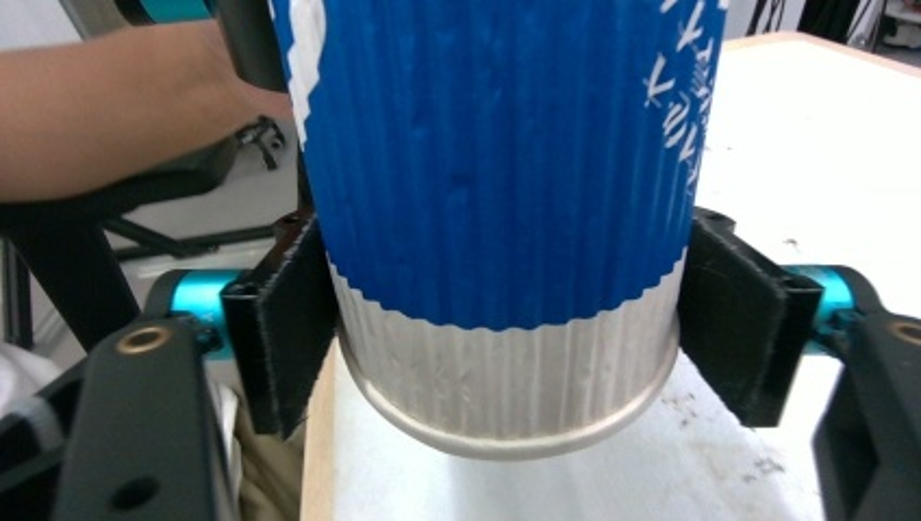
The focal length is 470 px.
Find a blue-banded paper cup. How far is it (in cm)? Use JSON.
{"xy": [502, 113], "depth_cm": 5.7}
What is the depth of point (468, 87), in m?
0.06
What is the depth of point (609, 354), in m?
0.08
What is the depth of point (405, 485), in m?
0.18
